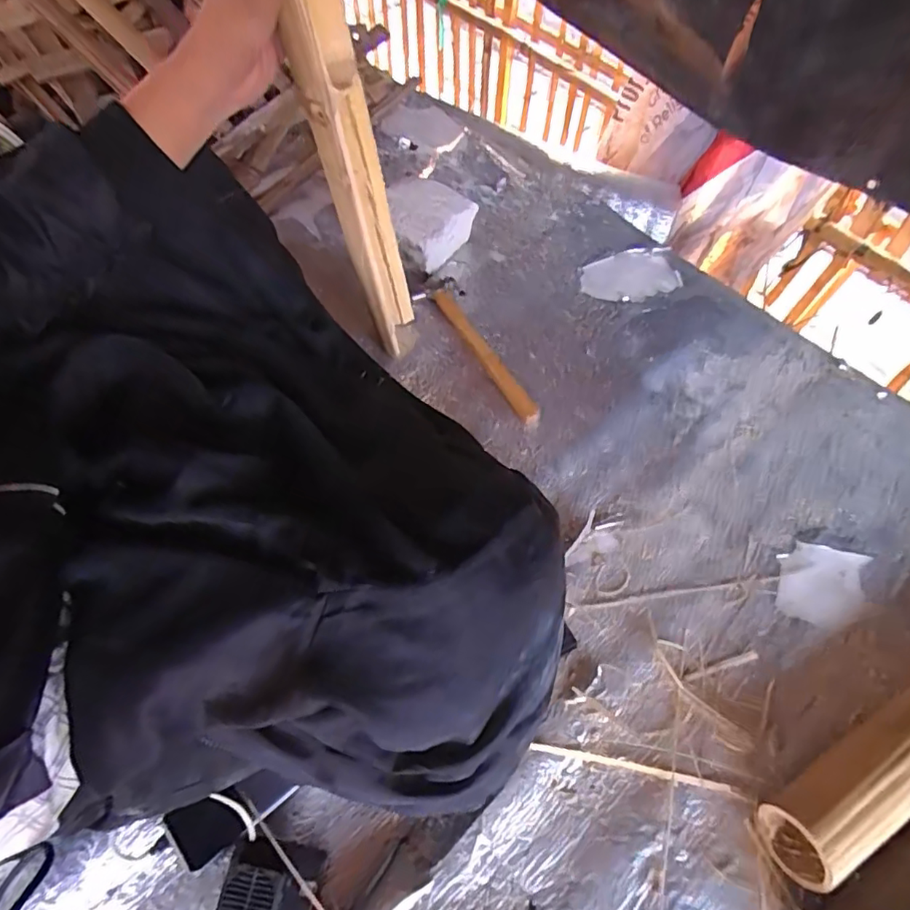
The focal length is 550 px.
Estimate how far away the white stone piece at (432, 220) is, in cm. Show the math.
Edges: (429, 179), (429, 275)
Actual size parallel to the image plane: about 14.0 cm
Apparent size = 275 - 179 = 96 px
Depth = focal length * actual size / apparent size = 550 * 14.0 / 96 = 80.2 cm
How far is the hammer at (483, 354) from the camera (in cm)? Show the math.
Edges: (424, 282), (539, 412)
Actual size parallel to the image plane: about 23.9 cm
Apparent size = sqrt((539 - 424)^2 + (412 - 282)^2) = 174 px
Depth = focal length * actual size / apparent size = 550 * 23.9 / 174 = 75.5 cm
